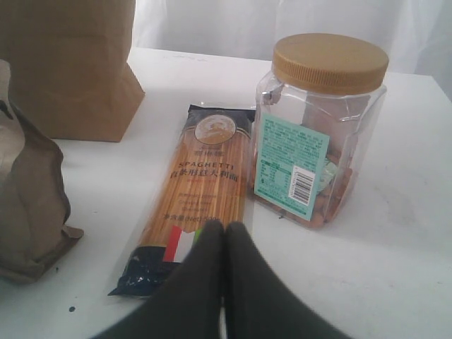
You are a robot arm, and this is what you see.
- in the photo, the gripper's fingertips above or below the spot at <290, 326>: above
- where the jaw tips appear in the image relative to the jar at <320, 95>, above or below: below
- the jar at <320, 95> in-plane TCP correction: right by 0.08 m and up by 0.02 m
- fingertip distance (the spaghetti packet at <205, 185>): 0.23 m
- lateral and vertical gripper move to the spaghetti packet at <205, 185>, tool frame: left by 0.02 m and down by 0.08 m
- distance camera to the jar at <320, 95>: 0.27 m
